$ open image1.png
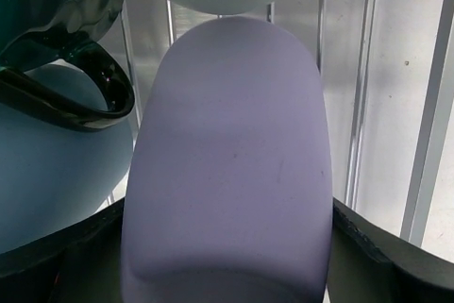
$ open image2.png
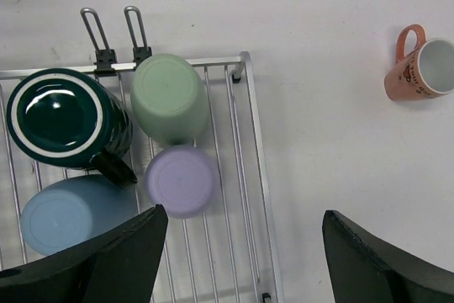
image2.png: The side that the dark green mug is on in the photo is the left.
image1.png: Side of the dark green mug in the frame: left.
